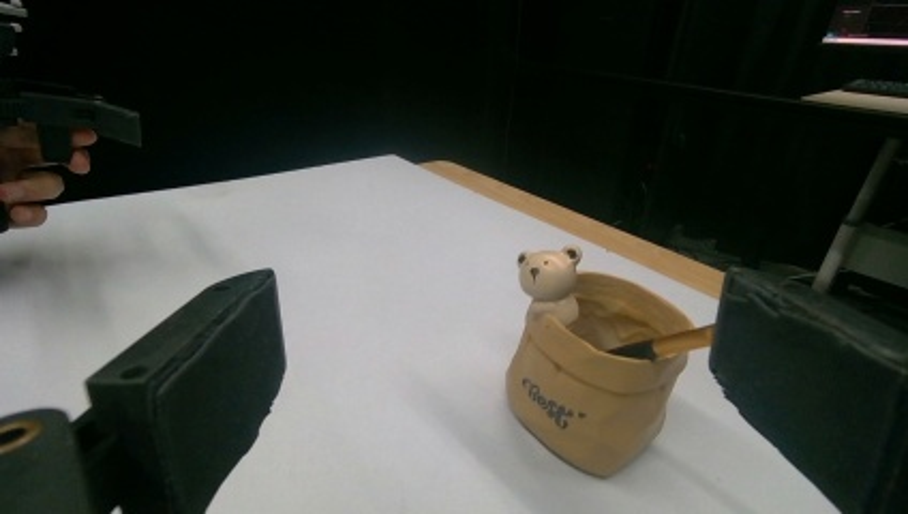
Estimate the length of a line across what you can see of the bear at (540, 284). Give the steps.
Real size ≈ 2.5 cm
Endpoints: (521, 284), (574, 284)
Apparent size = 574 - 521 = 53 px
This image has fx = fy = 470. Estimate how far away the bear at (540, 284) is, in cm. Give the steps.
Depth = focal length × real size / apparent size = 470 × 2.5 / 53 = 22.2 cm
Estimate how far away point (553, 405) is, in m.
0.226
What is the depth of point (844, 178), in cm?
155.6
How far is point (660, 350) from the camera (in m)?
0.186
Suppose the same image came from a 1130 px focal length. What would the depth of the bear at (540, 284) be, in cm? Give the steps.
Depth = focal length × real size / apparent size = 1130 × 2.5 / 53 = 53.3 cm
